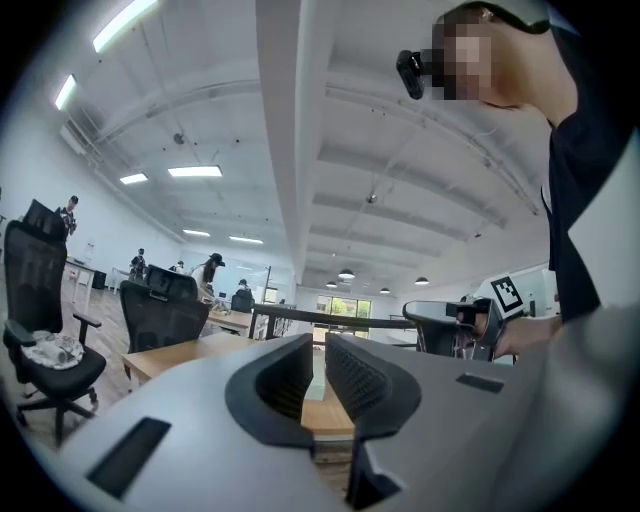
Along the camera's viewing axis, the surface at (200, 187) is 3.64 m out.
The range from the camera to the table at (191, 353) is 0.52 m.
Measured from the camera, the surface at (245, 187) is 3.76 m away.
The depth of the surface at (402, 231) is 4.90 m.
The 3D distance between the table at (191, 353) and the surface at (347, 321) comes to 1.11 m.
distance from the surface at (245, 187) to the surface at (402, 231) is roughly 5.22 m
Comparing the surface at (410, 217) and the surface at (343, 317), the smaller distance from the camera belongs to the surface at (343, 317).
